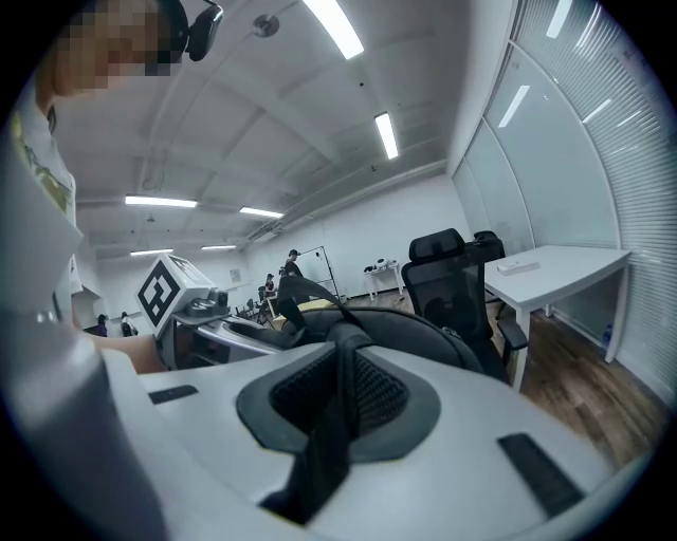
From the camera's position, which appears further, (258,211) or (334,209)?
(334,209)

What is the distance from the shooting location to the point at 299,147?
8.669 ft

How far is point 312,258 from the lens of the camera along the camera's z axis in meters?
3.964

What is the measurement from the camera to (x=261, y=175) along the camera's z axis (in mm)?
3016

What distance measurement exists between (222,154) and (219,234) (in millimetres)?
3072

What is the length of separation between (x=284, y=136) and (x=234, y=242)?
4096mm

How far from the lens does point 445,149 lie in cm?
247.4

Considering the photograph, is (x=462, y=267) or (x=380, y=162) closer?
(x=462, y=267)

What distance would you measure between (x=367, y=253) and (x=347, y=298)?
133.8 centimetres

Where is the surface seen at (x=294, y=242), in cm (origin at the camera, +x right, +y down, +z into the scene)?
(-151.8, -79.0, 495.2)

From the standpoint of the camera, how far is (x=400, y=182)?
348.8 cm

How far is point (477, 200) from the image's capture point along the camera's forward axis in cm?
212.0

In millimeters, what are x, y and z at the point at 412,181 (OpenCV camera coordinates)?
(1658, -2050, 3367)

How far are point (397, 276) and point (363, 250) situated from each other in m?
1.063

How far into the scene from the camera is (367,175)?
11.461 ft

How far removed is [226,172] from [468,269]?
13.126 ft

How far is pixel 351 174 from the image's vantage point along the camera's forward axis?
10.550ft

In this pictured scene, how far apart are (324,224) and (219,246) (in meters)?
3.608

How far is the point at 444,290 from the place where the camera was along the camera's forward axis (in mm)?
866

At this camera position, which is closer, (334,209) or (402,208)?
(402,208)

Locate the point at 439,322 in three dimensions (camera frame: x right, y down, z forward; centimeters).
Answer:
(60.5, 34.7, 87.8)

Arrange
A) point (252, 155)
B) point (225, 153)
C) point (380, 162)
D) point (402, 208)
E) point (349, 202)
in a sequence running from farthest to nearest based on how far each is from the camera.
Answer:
point (349, 202) → point (402, 208) → point (380, 162) → point (252, 155) → point (225, 153)

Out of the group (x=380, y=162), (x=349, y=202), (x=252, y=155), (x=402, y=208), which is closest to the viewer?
(x=252, y=155)
